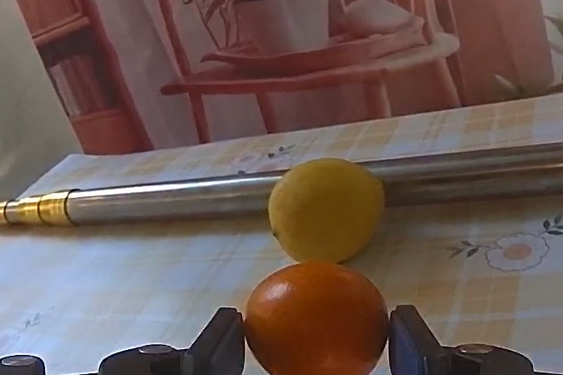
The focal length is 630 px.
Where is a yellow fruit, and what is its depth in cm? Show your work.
Pixel: (324, 210)
Opposite edges: (268, 207), (381, 212)
Apparent size = sqrt((381 - 268)^2 + (212 - 207)^2) = 113 px
Real size ≈ 5.8 cm
Distance from the camera = focal length * real size / apparent size = 630 * 5.8 / 113 = 32.3 cm
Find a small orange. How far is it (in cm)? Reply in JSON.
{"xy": [314, 323], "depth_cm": 13.5}
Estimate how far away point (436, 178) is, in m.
0.34
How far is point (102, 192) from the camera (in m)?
0.46
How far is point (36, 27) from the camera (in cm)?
100.2
